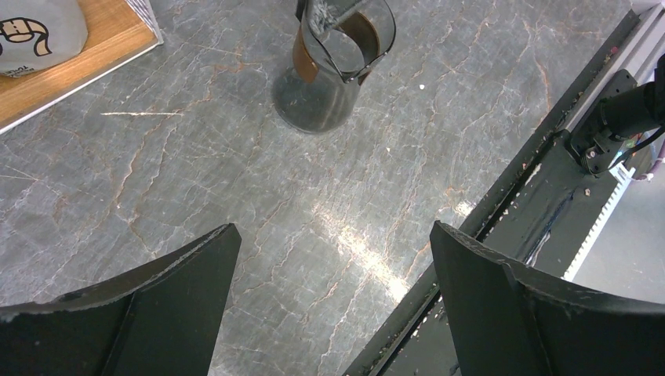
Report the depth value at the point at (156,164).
31.2 cm
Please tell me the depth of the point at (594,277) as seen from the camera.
43.9 cm
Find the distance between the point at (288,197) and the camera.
34.3 cm
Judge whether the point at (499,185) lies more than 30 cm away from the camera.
yep
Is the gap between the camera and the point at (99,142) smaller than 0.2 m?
nope
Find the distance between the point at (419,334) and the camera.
35.6 cm
